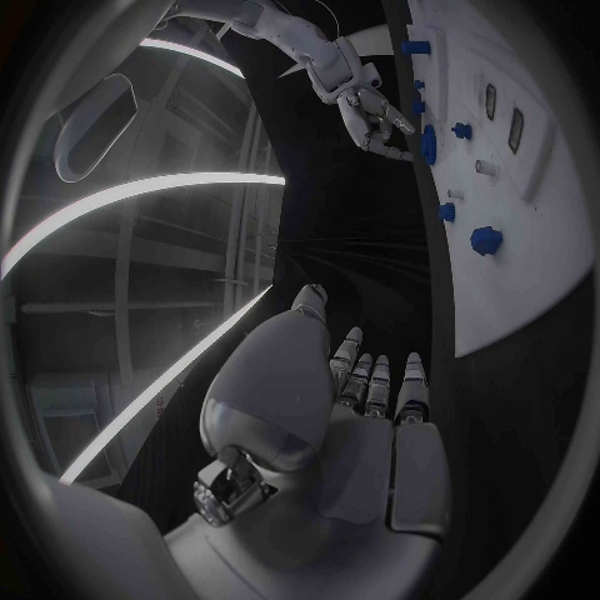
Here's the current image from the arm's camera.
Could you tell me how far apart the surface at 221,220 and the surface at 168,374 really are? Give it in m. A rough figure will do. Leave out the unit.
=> 1.68
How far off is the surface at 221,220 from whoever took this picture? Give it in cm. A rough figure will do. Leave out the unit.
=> 208
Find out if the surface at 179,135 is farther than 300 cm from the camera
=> No
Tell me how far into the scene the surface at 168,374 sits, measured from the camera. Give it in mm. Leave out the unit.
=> 1085
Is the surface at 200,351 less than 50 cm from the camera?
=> No
